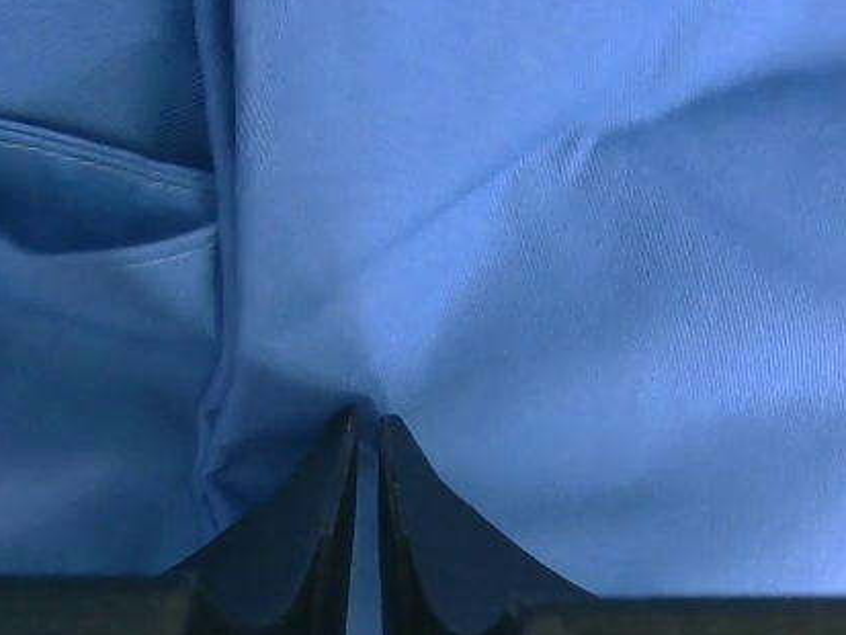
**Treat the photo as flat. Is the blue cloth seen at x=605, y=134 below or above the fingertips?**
above

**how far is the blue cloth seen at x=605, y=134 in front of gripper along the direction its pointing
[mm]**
26

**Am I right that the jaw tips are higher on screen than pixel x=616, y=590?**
yes

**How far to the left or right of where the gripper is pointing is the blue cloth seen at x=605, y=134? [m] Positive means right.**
+0.04

